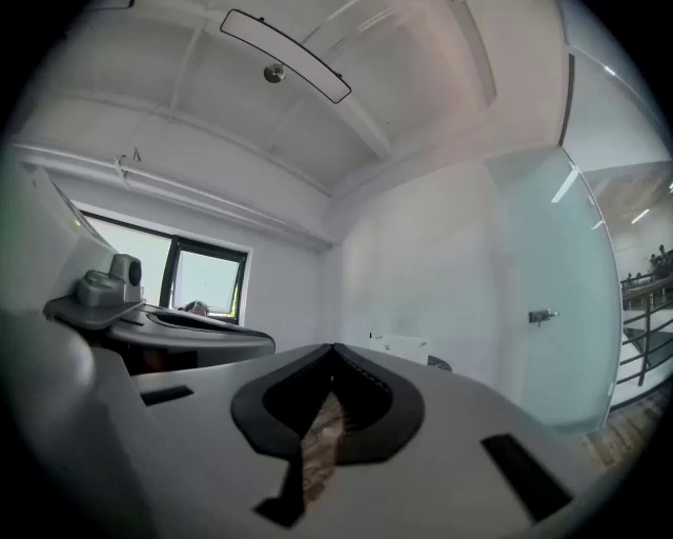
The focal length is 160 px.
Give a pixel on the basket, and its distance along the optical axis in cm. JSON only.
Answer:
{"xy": [401, 345], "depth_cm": 85.5}

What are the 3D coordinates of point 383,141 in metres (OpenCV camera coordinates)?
(0.631, -1.745, 1.819)

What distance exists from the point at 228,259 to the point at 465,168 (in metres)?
2.938

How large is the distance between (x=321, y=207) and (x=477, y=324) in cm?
263.2

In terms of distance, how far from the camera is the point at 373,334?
1.624 m

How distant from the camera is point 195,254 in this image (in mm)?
1642

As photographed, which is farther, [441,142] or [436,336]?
[441,142]

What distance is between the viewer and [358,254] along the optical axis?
198.3 centimetres

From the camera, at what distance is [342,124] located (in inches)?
68.65

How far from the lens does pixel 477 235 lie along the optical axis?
1.074m

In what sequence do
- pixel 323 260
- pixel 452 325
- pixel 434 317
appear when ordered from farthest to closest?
pixel 323 260
pixel 434 317
pixel 452 325

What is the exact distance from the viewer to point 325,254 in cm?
245.1

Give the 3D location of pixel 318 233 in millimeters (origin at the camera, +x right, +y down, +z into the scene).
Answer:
(-252, -446, 2014)

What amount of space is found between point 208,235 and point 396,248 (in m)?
2.118

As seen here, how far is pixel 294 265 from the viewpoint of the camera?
2237mm

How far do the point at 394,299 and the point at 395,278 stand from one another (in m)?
0.214

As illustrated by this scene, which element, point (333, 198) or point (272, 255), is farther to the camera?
point (333, 198)

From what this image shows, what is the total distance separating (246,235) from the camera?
1.825 m

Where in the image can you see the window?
(207, 283)
